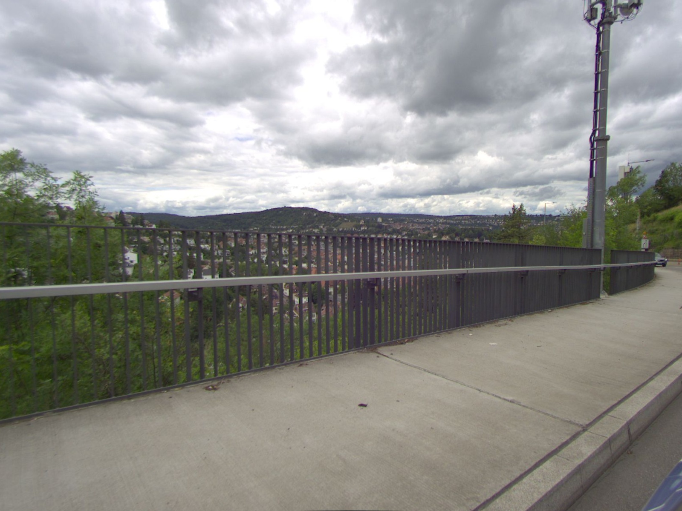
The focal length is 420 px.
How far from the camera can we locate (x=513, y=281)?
7473mm

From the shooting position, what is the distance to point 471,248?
646 cm

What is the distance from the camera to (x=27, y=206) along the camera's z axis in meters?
6.49

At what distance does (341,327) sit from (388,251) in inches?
464

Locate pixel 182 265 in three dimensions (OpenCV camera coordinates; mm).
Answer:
(-3426, 203, 9290)

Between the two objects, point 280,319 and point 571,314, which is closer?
point 571,314

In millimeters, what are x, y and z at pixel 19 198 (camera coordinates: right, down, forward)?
(-4554, -782, 6137)

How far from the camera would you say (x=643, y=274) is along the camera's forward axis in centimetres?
1541

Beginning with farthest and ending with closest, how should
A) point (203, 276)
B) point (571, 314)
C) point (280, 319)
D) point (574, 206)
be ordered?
point (280, 319)
point (574, 206)
point (571, 314)
point (203, 276)

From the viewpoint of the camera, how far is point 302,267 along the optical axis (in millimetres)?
4442

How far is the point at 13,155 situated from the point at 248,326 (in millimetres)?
32865

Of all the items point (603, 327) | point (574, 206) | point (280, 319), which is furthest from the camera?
point (280, 319)

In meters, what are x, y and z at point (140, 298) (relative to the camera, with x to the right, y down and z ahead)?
(-4.06, 0.83, 8.73)

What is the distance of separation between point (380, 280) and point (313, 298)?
92 cm

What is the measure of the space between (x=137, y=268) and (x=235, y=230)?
583cm

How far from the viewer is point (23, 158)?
6.21 metres

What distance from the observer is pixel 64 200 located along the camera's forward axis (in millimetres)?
6655

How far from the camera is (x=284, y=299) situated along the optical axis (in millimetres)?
4338

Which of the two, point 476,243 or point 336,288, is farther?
point 476,243

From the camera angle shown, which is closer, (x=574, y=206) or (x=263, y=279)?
(x=263, y=279)

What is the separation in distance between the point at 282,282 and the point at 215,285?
2.15ft

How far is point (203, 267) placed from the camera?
372 centimetres

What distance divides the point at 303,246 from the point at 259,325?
3610 cm
